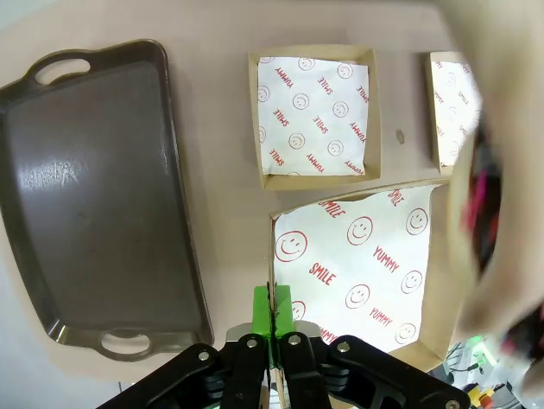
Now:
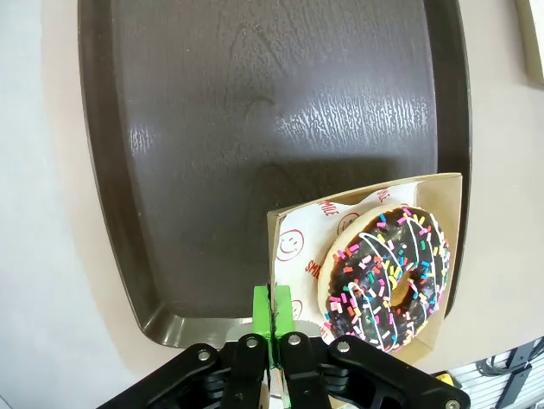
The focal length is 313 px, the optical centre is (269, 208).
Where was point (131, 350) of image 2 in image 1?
[47, 349]
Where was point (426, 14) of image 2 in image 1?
[166, 147]
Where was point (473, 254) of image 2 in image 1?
[235, 304]
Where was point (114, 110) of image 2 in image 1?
[15, 214]
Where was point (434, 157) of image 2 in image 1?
[181, 243]
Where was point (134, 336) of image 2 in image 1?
[47, 340]
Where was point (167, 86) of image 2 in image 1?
[37, 203]
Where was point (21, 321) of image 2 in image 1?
out of view
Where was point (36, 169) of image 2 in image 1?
out of view
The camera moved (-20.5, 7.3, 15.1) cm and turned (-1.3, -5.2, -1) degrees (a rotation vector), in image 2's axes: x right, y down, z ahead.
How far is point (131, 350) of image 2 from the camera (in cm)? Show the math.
In image 1: (47, 349)
Lens distortion: too large to triangulate
Estimated depth ≈ 30.9 cm
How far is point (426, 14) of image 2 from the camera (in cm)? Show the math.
In image 1: (166, 147)
Lens distortion: too large to triangulate
Estimated depth ≈ 18.9 cm
